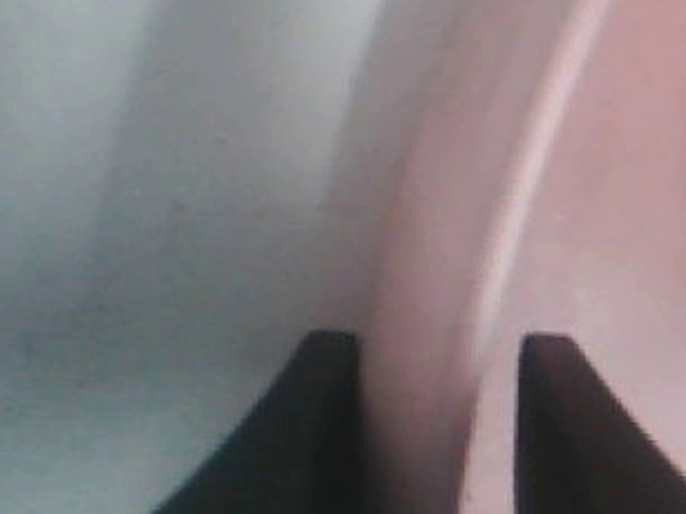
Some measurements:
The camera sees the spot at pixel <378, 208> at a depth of 132 mm.
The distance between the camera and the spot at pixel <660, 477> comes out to 91 mm.
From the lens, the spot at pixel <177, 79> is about 115 mm away.
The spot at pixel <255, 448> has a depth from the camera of 94 mm.
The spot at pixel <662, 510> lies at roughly 88 mm from the camera.
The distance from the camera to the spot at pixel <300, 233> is 128 mm.
